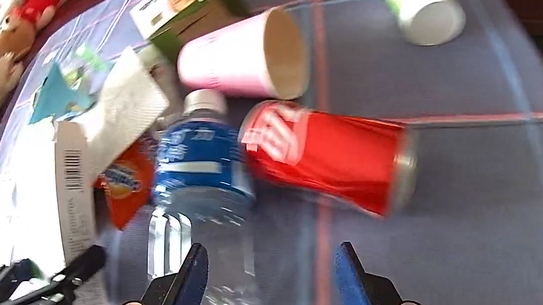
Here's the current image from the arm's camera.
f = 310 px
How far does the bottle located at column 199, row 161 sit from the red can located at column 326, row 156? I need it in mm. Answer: 75
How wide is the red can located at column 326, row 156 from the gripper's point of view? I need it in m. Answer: 0.043
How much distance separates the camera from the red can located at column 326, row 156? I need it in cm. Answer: 16.0
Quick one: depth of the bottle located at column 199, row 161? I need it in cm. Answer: 18.2
